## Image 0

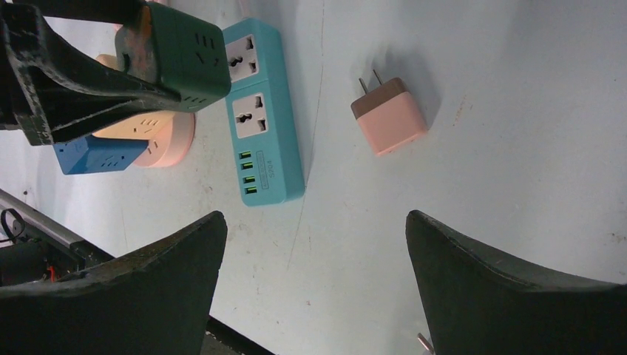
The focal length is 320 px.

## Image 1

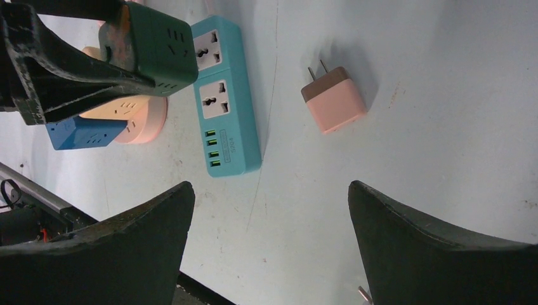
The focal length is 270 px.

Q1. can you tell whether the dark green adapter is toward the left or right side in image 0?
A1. left

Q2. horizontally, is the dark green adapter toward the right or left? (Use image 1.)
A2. left

